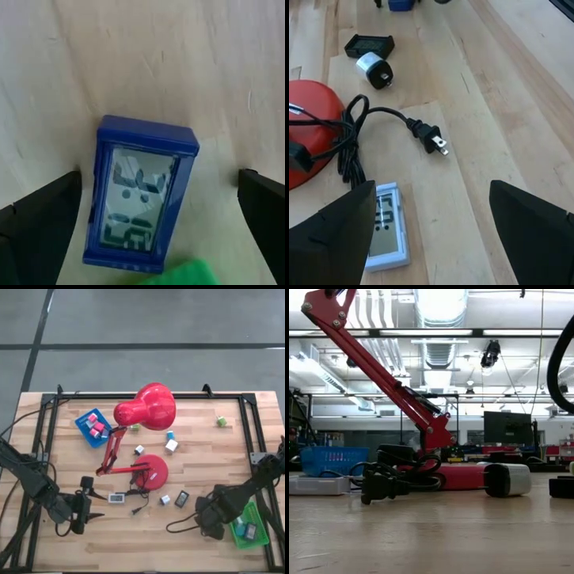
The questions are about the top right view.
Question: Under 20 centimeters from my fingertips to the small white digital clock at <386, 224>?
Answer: yes

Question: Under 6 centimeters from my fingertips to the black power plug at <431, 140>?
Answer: no

